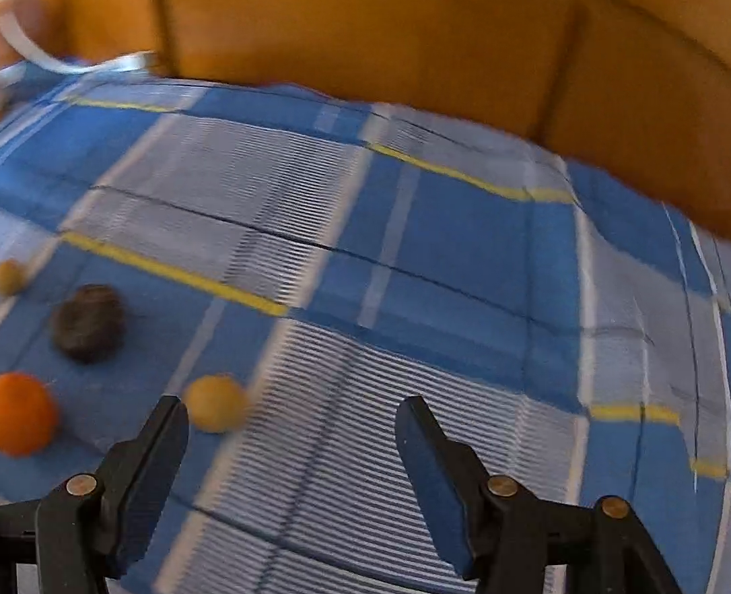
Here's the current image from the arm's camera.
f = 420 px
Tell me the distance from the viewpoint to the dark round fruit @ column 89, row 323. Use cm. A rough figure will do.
Its depth is about 17 cm.
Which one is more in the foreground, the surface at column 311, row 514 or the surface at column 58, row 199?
The surface at column 311, row 514 is nearer the lens.
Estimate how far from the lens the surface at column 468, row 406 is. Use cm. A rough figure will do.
Close to 20 cm.
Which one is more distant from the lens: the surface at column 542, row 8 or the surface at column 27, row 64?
The surface at column 27, row 64 is deeper.
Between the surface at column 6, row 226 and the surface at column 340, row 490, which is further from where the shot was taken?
Probably the surface at column 6, row 226.
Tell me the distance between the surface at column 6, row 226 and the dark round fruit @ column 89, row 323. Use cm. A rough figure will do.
Somewhere around 15 cm.
